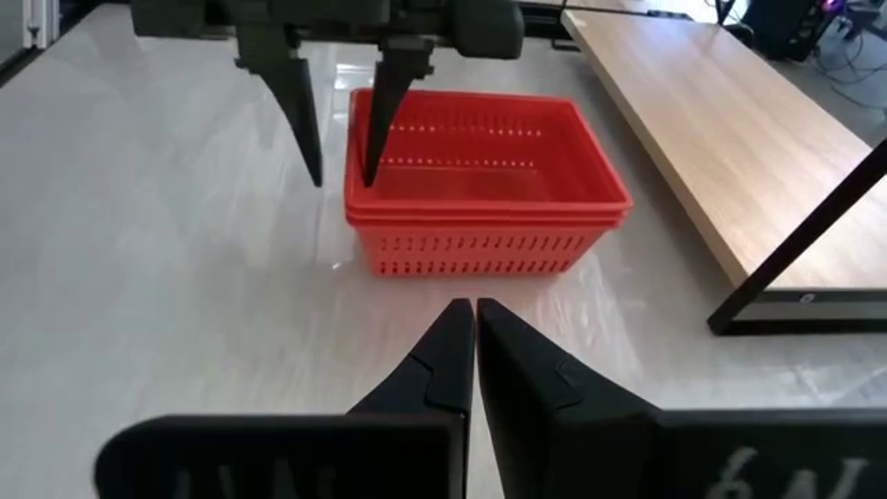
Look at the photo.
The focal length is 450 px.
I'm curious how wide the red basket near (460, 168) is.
The red basket near (460, 168): about 152 millimeters.
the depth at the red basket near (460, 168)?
About 351 millimeters.
